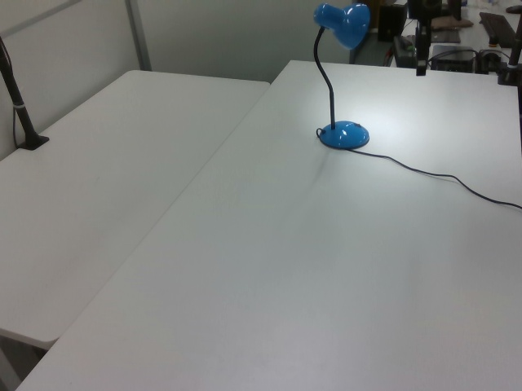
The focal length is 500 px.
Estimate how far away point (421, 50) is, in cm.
118.4
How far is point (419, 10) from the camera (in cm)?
109.1
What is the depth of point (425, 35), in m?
1.08
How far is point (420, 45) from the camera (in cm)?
109.6
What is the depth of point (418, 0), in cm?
108.5
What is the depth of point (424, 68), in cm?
113.8
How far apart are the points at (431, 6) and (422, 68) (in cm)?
13.3
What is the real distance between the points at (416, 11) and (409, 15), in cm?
1.9
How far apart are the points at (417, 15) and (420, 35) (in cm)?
5.2
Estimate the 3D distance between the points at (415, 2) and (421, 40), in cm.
8.4
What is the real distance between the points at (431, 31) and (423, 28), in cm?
2.7
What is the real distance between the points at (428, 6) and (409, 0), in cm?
4.5
